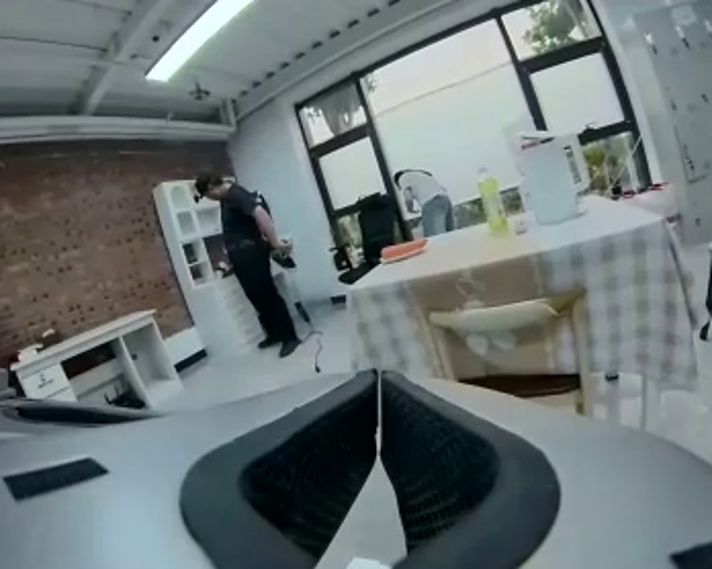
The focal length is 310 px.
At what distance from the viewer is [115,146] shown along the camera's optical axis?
2.65 metres

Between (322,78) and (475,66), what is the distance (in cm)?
175.3

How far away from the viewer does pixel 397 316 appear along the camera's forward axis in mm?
829

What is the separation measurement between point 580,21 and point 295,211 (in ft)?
12.52

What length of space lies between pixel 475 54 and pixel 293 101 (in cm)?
225.2

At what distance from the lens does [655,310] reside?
1.686ft

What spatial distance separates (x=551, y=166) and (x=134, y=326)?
2993 mm

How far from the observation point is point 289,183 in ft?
11.98

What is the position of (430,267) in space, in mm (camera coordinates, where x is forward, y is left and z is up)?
(805, -198, 44)

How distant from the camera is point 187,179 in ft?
11.21

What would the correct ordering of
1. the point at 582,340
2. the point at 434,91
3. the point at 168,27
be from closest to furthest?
the point at 582,340 → the point at 168,27 → the point at 434,91

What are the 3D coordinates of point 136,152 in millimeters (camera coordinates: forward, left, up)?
(2854, 2480, 1349)

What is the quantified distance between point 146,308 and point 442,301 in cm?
321.4

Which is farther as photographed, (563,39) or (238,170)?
(238,170)

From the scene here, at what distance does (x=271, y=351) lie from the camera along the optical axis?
9.912 feet

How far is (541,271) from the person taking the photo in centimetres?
61.8

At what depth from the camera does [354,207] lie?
12.119 ft

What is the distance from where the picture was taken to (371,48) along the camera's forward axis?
2644 millimetres

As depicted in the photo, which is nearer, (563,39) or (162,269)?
(563,39)

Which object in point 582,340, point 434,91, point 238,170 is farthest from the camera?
point 238,170

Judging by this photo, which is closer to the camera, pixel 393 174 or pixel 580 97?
pixel 580 97

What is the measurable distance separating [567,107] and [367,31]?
7.152 feet

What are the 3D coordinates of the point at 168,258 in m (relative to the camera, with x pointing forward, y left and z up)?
(3.183, 2.074, 0.222)
